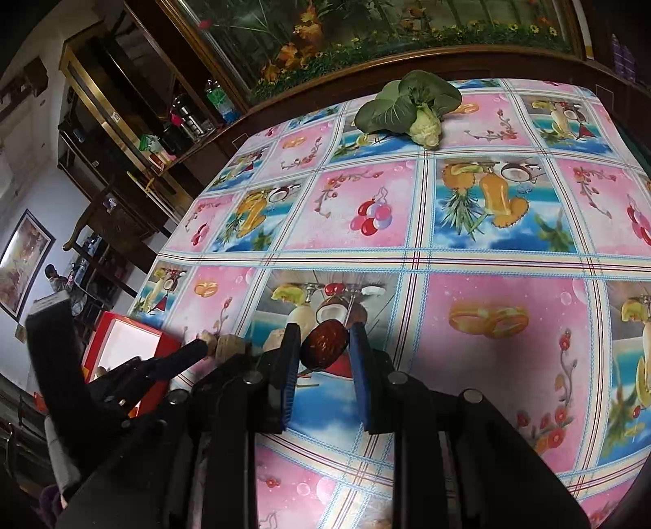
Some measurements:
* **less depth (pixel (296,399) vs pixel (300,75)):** pixel (296,399)
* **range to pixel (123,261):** 311.2 cm
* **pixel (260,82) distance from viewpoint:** 105.5 cm
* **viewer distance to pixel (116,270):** 300.0 cm
